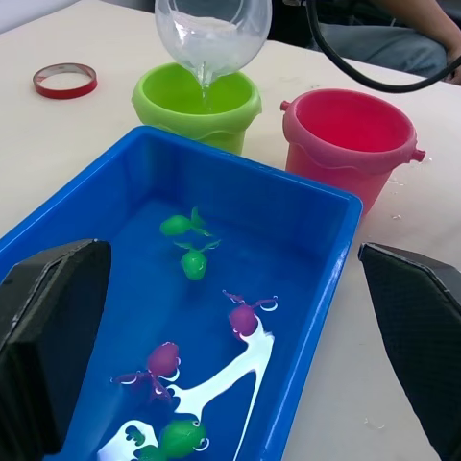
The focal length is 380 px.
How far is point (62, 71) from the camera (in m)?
0.557
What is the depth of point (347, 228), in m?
0.252
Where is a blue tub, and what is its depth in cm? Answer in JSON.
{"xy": [284, 228], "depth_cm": 28.7}
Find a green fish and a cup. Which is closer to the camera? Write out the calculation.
Green fish: pixel (178, 225), depth ≈ 31.7 cm
Cup: pixel (172, 86), depth ≈ 36.6 cm
Depths: 31.7 < 36.6
Closer: green fish
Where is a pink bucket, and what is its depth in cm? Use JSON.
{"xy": [349, 138], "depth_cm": 37.0}
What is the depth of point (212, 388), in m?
0.229
